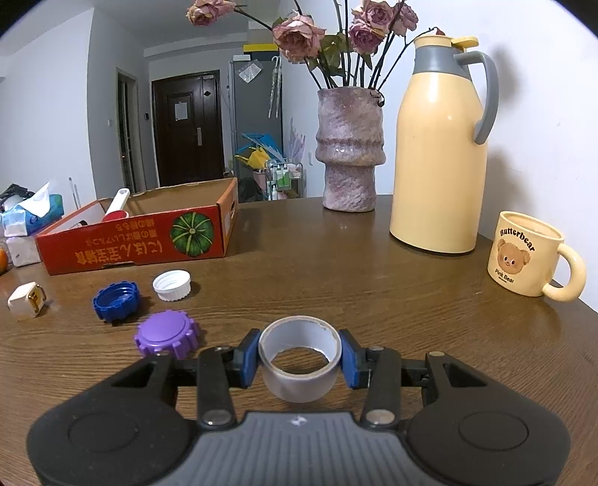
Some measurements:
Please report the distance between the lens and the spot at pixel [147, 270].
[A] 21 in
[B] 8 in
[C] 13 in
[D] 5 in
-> C
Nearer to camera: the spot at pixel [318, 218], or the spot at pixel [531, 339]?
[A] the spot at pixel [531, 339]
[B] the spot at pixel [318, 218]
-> A
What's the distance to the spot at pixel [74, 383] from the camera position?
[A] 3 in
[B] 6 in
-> B
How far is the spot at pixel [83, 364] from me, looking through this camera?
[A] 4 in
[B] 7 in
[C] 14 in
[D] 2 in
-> B
